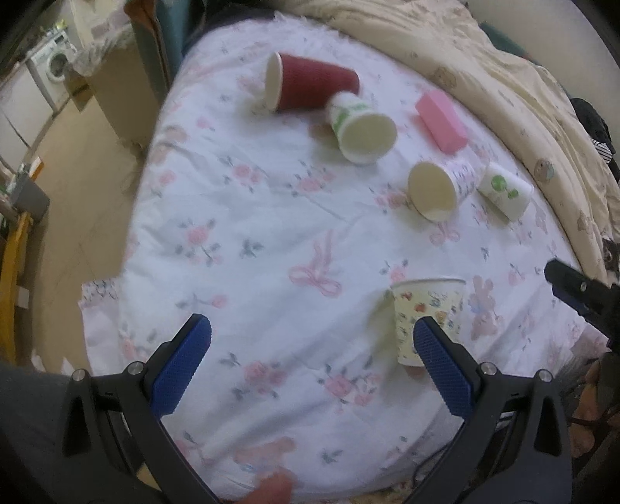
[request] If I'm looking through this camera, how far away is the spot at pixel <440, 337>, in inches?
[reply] About 3 inches.
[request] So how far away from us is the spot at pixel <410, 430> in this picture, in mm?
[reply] About 154 millimeters.
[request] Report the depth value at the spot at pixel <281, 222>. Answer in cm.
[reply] About 23 centimeters.
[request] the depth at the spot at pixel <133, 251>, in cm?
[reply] About 18 centimeters.
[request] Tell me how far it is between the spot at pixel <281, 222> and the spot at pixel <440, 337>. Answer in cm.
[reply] About 18 centimeters.
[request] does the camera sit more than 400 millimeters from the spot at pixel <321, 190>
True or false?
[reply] False.
